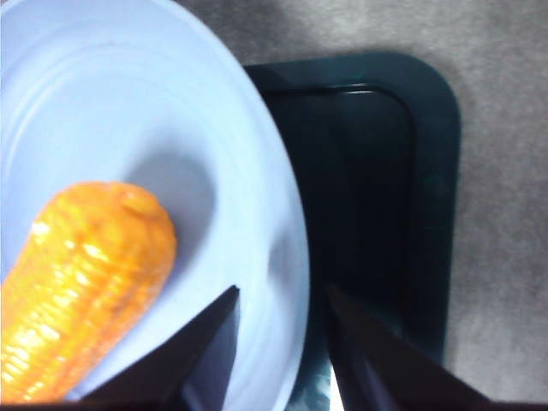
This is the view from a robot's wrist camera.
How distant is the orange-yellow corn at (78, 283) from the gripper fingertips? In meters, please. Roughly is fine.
0.07 m.

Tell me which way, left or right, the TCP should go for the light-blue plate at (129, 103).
Left.

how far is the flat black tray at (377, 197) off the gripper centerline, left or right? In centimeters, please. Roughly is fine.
Right by 3 cm.

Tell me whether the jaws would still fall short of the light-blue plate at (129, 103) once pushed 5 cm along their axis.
Yes.

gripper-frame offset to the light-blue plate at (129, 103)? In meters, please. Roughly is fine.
Left by 0.07 m / up by 0.05 m / forward by 0.07 m.

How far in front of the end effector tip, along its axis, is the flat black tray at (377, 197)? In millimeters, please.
17 mm.

